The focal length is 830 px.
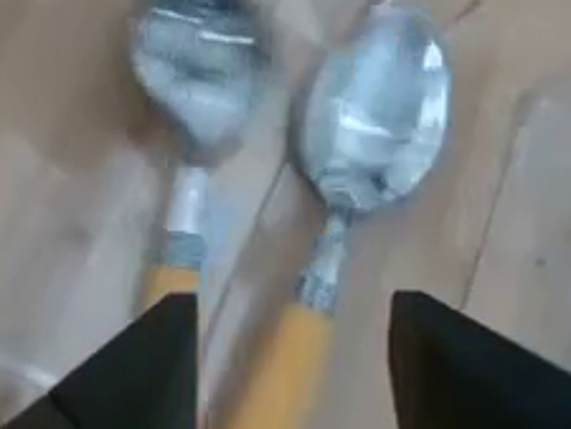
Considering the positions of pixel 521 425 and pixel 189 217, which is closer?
pixel 521 425

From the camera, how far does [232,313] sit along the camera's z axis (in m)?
0.220

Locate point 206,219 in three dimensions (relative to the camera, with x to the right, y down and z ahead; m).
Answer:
(-0.022, 0.001, 0.224)

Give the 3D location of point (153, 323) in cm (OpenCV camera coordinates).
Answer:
(-1.5, 1.2, 9.3)

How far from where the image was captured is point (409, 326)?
100 mm

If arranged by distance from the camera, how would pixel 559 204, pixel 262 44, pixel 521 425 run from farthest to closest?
pixel 559 204
pixel 262 44
pixel 521 425

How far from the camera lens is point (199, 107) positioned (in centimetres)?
22.5

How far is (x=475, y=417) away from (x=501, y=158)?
7.88 inches

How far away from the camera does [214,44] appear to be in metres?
0.231

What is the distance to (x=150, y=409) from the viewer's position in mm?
71

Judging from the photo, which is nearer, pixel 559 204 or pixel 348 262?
pixel 348 262

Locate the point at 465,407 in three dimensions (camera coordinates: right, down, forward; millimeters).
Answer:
(17, 19, 83)

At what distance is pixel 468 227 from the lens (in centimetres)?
25.8

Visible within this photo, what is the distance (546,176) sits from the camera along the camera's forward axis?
27.6cm

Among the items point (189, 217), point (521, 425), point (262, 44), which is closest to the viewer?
point (521, 425)

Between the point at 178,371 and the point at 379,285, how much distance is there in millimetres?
163

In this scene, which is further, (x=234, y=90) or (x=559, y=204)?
(x=559, y=204)

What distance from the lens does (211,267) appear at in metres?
0.221

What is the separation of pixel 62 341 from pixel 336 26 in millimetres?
129

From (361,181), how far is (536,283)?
0.069m

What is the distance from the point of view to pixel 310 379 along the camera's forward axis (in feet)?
0.721

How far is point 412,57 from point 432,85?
0.010 meters

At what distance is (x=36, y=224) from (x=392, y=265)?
0.335 feet
